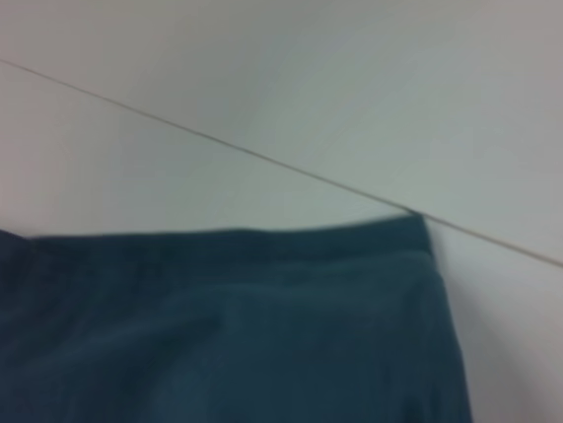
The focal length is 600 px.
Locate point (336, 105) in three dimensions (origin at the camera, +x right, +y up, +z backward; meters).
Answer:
(0.037, 0.071, -0.396)

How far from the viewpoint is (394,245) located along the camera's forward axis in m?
0.326

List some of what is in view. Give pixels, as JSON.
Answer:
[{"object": "shirt", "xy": [222, 335]}]

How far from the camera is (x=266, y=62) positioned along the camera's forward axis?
0.423 metres

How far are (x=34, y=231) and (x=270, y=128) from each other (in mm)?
152

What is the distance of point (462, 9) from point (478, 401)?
0.307 metres

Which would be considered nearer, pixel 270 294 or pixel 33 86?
pixel 270 294

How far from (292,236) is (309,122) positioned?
0.092 meters

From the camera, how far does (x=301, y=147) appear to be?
373mm

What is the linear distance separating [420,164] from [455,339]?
119 mm

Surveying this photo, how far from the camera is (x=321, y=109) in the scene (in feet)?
1.290

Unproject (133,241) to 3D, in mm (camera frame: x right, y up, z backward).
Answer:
(-81, -16, -329)

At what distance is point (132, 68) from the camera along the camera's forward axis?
0.421 meters

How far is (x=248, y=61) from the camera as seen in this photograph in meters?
0.424

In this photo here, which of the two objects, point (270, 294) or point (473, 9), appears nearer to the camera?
point (270, 294)

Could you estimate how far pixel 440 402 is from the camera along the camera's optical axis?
0.266 m

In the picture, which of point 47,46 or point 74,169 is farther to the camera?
point 47,46

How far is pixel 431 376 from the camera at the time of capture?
0.893 feet
